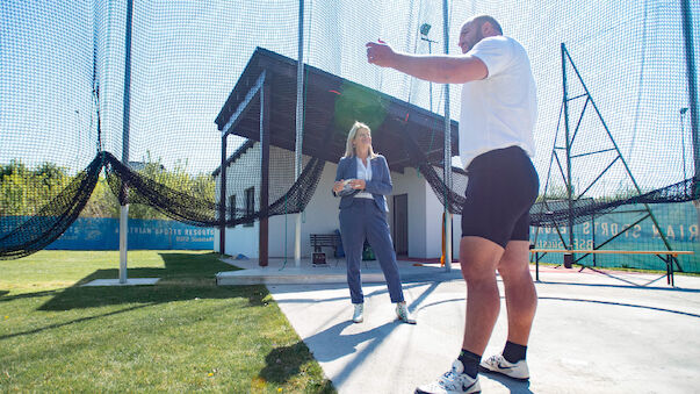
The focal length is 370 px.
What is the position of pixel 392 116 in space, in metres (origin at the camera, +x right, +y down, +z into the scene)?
(0.88, -1.64, 7.53)

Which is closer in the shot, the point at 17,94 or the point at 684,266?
the point at 17,94

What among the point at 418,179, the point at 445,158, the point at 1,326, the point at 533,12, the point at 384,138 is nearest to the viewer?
the point at 1,326

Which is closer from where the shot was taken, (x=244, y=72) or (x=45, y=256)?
(x=244, y=72)

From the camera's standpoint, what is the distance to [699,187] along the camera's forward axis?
450 centimetres

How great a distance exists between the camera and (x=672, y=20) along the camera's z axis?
459cm

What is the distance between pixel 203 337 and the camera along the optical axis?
2387 mm

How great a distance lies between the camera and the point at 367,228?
2.99m

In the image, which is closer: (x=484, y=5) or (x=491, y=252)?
(x=491, y=252)

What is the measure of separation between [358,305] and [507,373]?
1.43 m

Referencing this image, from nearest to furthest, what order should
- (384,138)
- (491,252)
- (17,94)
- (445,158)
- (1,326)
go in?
(491,252), (1,326), (17,94), (445,158), (384,138)

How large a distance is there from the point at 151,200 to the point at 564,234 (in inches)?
383

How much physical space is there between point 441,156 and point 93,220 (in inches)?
722

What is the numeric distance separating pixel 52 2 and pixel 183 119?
1856 millimetres

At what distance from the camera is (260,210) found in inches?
235

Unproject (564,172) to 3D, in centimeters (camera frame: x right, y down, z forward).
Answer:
(363, -41, 620)

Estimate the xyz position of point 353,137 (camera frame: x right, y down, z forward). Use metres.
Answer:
(0.03, -0.51, 3.15)

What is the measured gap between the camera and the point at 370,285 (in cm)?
521

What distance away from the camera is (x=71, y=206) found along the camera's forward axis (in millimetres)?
4582

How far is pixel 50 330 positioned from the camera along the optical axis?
8.56ft

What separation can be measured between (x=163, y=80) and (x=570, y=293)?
5970 millimetres

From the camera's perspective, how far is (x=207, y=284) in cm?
504

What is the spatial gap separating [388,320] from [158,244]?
67.6 ft
